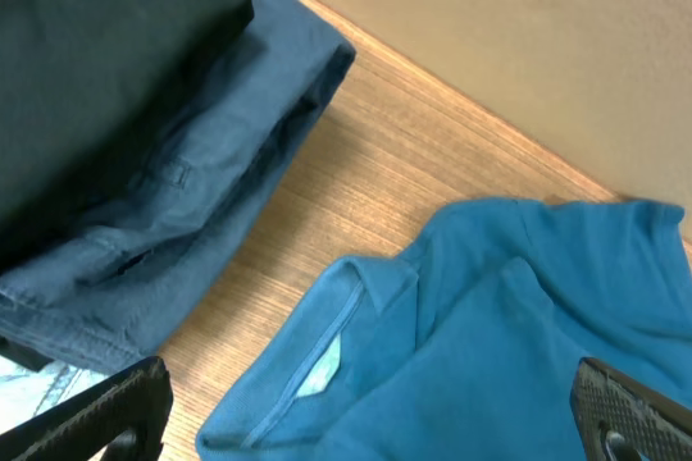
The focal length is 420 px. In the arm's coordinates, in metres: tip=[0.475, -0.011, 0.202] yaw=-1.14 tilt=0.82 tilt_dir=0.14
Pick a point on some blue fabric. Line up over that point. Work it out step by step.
Blue fabric: pixel (94, 302)
Spot straight below the gripper: (282, 371)
Gap right in the picture ≈ -0.100 m
Gap up in the picture ≈ 0.031 m
Picture right, in the arm's axes = (cos(yaw), sin(yaw)) = (cos(-1.14), sin(-1.14)) = (0.418, -0.909)
Picture up, in the arm's axes = (-sin(yaw), cos(yaw)) = (0.909, 0.418)
Move = gap right × picture right + gap up × picture up = -0.100 × (0.418, -0.909) + 0.031 × (0.909, 0.418) = (-0.014, 0.104) m
Target = tip + move = (0.475, -0.011) + (-0.014, 0.104) = (0.461, 0.093) m
Length of the move = √((-0.014)² + 0.104²) = 0.105 m
Lined up before moving (within 0.02 m)? 0.105 ≥ 0.02, so no
